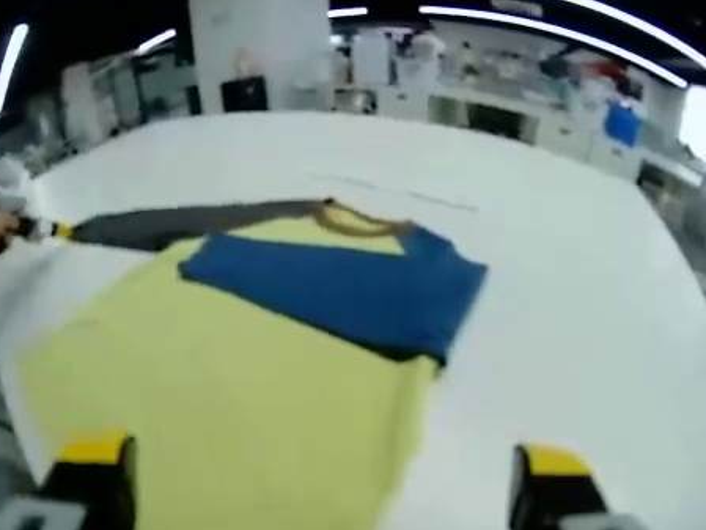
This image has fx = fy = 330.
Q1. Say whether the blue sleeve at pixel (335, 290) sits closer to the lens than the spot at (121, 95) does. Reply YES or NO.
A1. YES

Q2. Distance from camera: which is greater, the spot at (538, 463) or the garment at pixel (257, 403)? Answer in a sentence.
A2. Between the spot at (538, 463) and the garment at pixel (257, 403), the one lying at greater depth is the garment at pixel (257, 403).

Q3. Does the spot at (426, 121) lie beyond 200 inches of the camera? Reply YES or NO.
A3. NO

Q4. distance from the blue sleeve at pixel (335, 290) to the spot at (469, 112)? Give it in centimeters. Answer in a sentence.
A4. Between the blue sleeve at pixel (335, 290) and the spot at (469, 112), the distance is 319.4 centimeters.

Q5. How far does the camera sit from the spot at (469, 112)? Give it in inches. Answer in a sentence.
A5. The distance from the camera to the spot at (469, 112) is 112.6 inches.

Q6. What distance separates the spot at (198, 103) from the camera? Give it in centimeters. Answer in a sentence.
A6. From the viewpoint of this photo, the spot at (198, 103) is 291.8 centimeters away.

